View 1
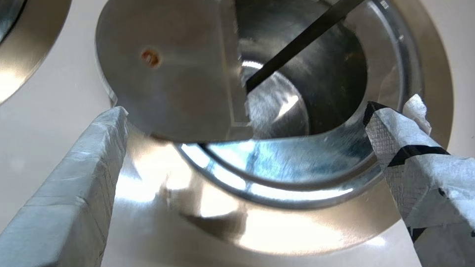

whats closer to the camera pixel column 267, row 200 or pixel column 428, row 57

pixel column 267, row 200

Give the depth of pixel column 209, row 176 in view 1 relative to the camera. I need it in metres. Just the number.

0.241

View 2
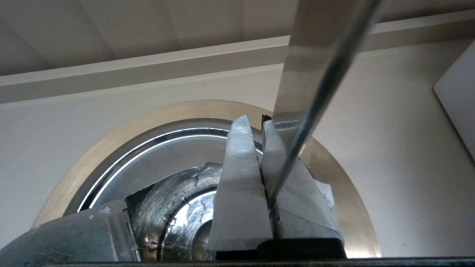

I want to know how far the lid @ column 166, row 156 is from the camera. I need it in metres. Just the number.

0.241

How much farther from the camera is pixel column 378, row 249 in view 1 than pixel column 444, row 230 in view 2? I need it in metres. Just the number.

0.052

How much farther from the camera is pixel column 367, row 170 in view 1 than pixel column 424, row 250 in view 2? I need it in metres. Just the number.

0.065

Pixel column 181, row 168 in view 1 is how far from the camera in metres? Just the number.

0.242

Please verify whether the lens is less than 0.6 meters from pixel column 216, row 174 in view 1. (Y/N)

Y.

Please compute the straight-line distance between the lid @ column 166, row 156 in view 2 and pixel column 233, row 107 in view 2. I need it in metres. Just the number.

0.088

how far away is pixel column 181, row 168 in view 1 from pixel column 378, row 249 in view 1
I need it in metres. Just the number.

0.166

